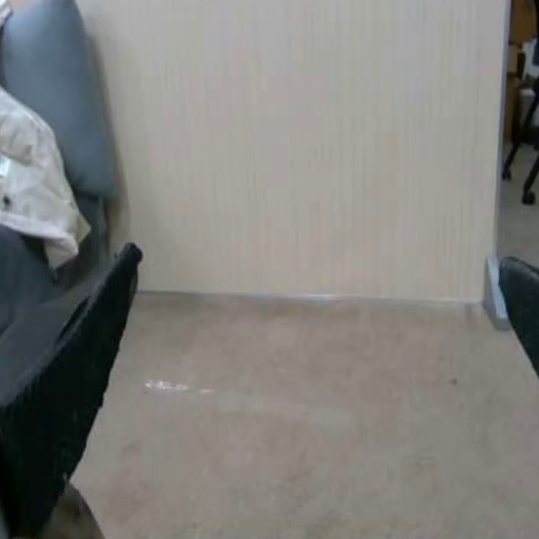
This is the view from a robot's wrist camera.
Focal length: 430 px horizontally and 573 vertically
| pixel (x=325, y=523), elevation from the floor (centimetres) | 0.0 |
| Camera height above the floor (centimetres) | 47.6 |
